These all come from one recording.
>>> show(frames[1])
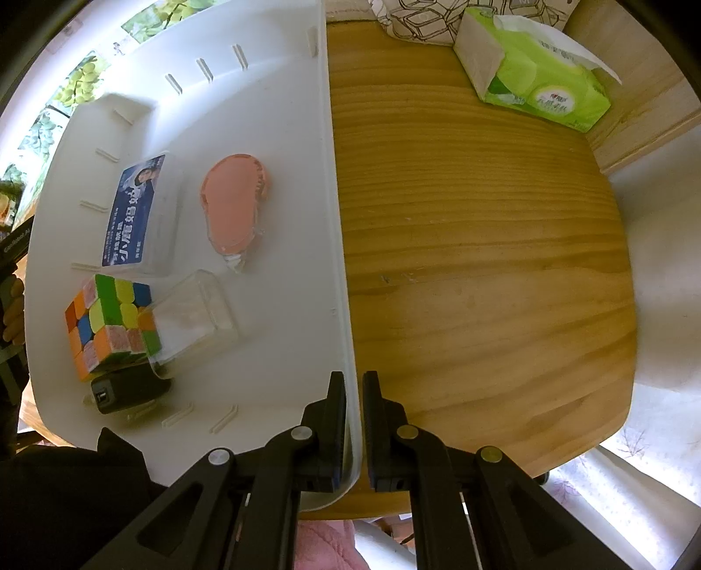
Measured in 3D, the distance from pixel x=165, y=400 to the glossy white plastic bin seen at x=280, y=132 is 221 millimeters.
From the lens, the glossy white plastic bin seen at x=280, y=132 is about 163 millimeters away.
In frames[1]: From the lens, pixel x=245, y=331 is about 163 millimeters away.
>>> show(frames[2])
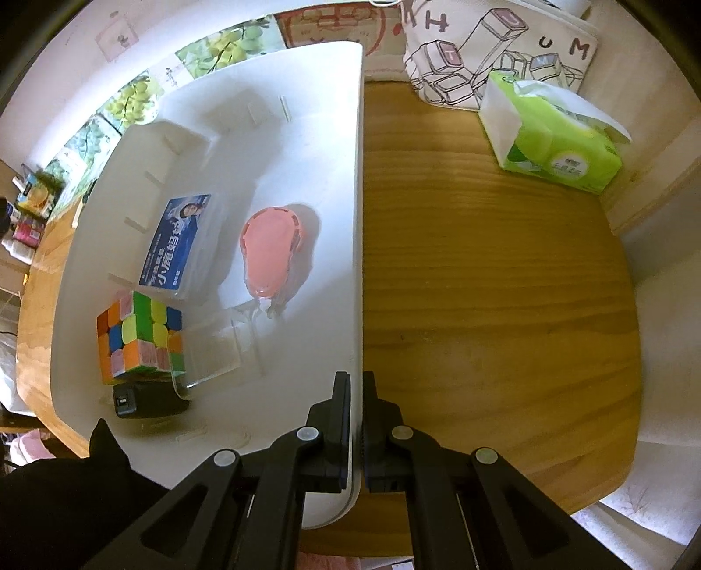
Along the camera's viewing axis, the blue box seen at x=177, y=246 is 170 millimeters out.
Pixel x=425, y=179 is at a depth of 203 millimeters.
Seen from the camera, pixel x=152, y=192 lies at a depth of 213 millimeters.
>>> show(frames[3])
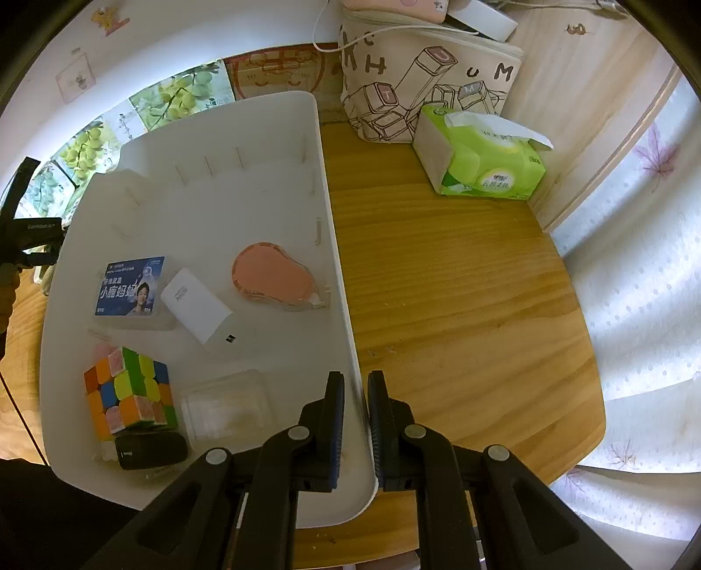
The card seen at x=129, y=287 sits 170 millimeters from the camera.
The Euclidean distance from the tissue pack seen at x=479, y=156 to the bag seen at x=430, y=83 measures 103 millimeters.
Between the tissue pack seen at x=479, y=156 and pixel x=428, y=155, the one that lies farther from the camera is pixel x=428, y=155.
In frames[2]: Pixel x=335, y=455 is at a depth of 72 millimeters.
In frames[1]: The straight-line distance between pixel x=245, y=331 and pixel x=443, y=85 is 253 millimeters.
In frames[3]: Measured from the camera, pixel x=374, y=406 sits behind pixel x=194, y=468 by 37 millimeters.
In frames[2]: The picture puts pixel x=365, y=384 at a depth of 104 millimeters.
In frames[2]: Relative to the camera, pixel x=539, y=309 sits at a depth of 172 millimeters.
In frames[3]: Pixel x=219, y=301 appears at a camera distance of 155 millimeters.
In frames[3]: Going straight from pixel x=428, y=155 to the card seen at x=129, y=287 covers 320 millimeters.
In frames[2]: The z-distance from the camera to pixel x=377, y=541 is 145 millimeters.
